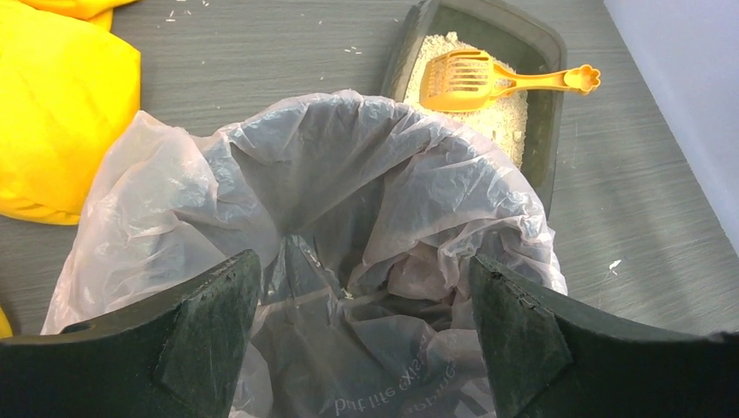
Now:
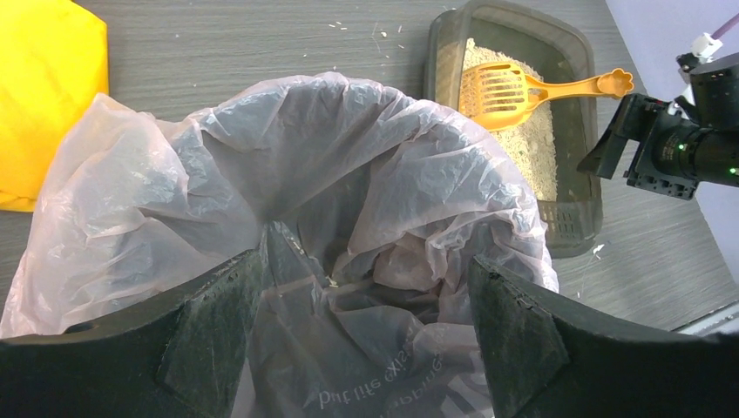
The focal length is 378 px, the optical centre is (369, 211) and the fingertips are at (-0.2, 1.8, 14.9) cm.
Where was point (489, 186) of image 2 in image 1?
[497, 194]
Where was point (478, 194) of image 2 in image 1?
[487, 202]
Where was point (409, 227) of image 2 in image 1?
[421, 236]
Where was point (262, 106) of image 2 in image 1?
[284, 121]
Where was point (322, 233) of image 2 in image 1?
[338, 246]
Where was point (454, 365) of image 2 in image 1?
[467, 371]
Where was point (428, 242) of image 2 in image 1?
[440, 250]
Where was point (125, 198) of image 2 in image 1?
[162, 202]
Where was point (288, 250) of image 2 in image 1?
[305, 262]
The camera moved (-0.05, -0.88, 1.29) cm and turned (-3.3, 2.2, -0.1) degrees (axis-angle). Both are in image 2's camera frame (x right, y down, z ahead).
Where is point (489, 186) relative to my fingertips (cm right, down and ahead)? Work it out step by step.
Match in image 1: (497, 194)
Lens distortion: small
Corrected for the turn = (497, 194) rotated by (3.3, -2.2, 0.1) degrees = (482, 173)
Disparity in y = 173 - 186 = -13 px
Pixels from centre = 173 - 211 = -38 px
Depth = (focal length · move down - pixels from centre · move ahead) / disparity = (378 · (-0.88) - (-38) · 1.29) / (-13) = (-332.64 - (-49.02)) / (-13) = -283.62 / (-13) = 21.8 cm
Right of the camera = (x - centre x) · depth / focal length = (489 - 369) · 21.8 / 378 = 6.9 cm
Down from the camera = (y - centre y) · depth / focal length = (186 - 211) · 21.8 / 378 = -1.4 cm
Offset = (right, down, depth) - fingertips = (6.9, -1.4, 21.8) - (-0.2, 1.8, 14.9) = (7.1, -3.2, 6.9) cm
Would closing now pinch that exact spot? no
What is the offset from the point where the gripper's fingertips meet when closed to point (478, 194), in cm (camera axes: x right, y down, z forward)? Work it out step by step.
Match in image 1: (487, 202)
Lens distortion: small
Corrected for the turn = (487, 202) rotated by (3.3, -2.2, 0.1) degrees = (472, 181)
Disparity in y = 181 - 194 = -13 px
Pixels from centre = 181 - 211 = -30 px
Depth = (focal length · move down - pixels from centre · move ahead) / disparity = (378 · (-0.88) - (-30) · 1.29) / (-13) = (-332.64 - (-38.7)) / (-13) = -293.94 / (-13) = 22.6 cm
Right of the camera = (x - centre x) · depth / focal length = (478 - 369) · 22.6 / 378 = 6.5 cm
Down from the camera = (y - centre y) · depth / focal length = (194 - 211) · 22.6 / 378 = -1.0 cm
Offset = (right, down, depth) - fingertips = (6.5, -1.0, 22.6) - (-0.2, 1.8, 14.9) = (6.7, -2.8, 7.7) cm
Would closing now pinch that exact spot? no
